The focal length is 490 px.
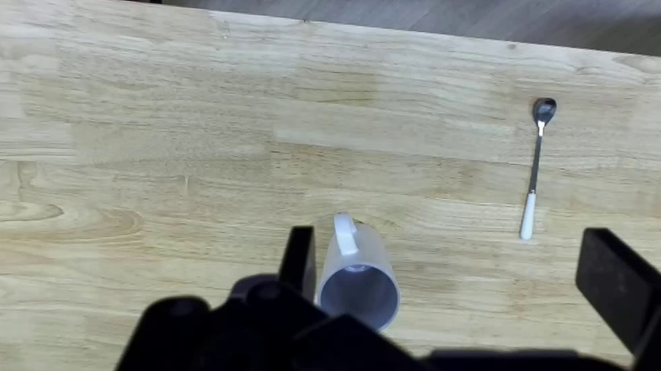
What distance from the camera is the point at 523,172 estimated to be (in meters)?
0.58

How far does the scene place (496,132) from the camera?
0.57 meters

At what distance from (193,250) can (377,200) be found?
24.1 centimetres

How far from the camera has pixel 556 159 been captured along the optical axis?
1.889 ft

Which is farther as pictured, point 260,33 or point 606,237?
point 260,33

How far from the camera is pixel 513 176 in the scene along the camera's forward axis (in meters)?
0.58

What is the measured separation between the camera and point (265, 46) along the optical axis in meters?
0.55

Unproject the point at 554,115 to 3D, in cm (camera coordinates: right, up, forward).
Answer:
(26.2, 8.2, 56.1)

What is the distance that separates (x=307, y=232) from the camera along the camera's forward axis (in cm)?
15.6

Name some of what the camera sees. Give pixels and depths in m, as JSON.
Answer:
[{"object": "spoon", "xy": [536, 168], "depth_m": 0.575}]

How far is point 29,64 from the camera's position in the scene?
567 mm

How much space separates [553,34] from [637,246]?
0.78m

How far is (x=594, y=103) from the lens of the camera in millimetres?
555

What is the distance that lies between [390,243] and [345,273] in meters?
0.08

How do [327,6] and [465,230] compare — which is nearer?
[465,230]

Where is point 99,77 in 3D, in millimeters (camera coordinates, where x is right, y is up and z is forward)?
(-258, 122, 569)

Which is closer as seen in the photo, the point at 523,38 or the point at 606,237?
the point at 606,237

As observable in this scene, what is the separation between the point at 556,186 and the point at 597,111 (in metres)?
0.10
